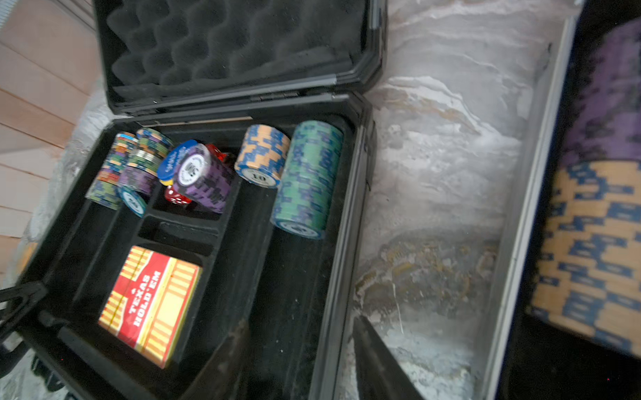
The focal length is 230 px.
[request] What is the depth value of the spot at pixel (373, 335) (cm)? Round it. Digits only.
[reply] 8
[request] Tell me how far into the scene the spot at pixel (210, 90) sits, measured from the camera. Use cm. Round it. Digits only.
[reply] 22
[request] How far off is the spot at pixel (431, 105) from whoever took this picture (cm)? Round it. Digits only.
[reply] 19
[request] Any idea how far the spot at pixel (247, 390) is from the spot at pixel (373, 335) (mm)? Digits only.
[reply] 44
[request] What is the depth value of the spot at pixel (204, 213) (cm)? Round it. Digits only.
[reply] 22
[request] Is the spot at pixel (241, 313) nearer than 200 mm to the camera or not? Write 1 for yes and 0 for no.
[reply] 1
